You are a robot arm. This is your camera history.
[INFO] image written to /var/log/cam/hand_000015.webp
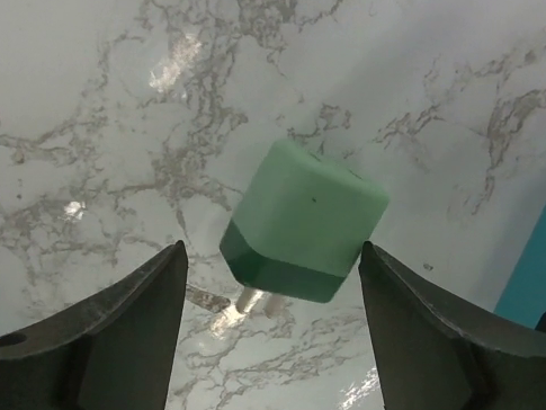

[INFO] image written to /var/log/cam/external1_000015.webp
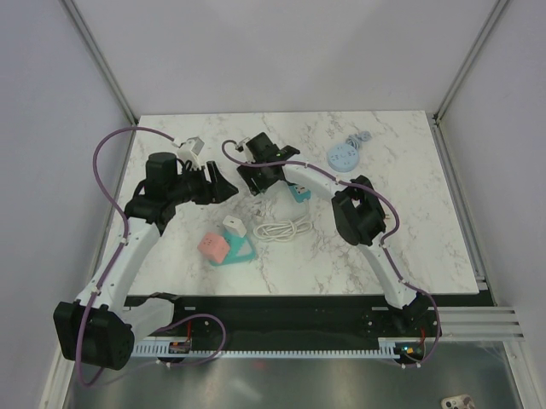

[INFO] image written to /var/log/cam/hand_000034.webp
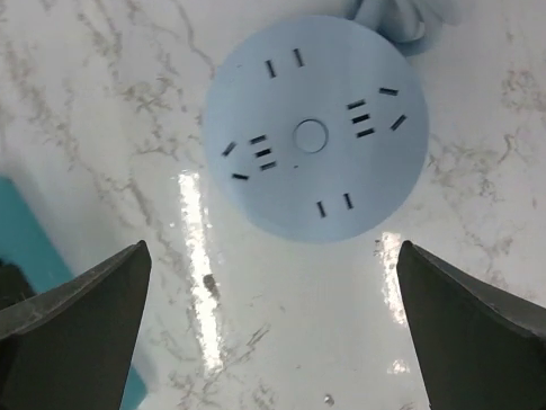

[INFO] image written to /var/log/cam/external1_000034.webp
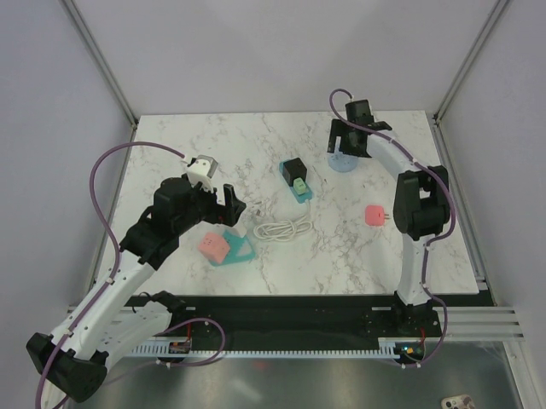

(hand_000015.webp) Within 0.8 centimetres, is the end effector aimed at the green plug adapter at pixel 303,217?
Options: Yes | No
No
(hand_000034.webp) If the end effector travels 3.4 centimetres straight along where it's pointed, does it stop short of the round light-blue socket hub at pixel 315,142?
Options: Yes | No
Yes
